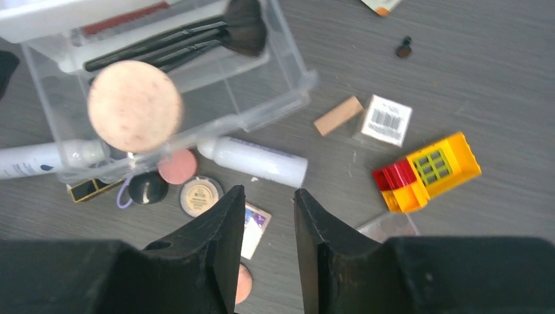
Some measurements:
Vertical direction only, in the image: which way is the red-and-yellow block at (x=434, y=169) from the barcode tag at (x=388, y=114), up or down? Down
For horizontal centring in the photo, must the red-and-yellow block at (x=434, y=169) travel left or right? Left
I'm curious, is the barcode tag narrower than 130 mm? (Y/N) Y
